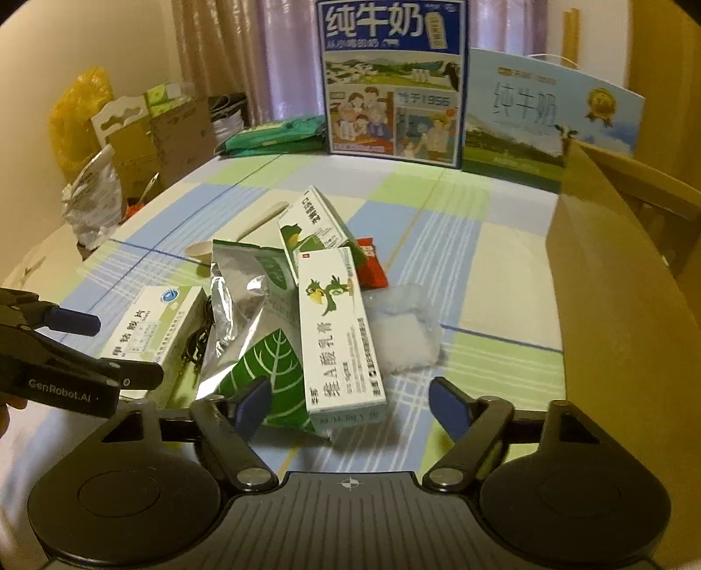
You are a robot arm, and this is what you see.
Estimate the width of the cardboard box located at (344, 390): is it above 9 cm?
Answer: No.
If the red packet located at (371, 274) had to go to where the cardboard box located at (344, 390) is, what would the move be in the camera's left/right, up/down and forward/back directions? I need it in centimetres.
Answer: 2.2 cm to the left; 6.7 cm down; 13.1 cm back.
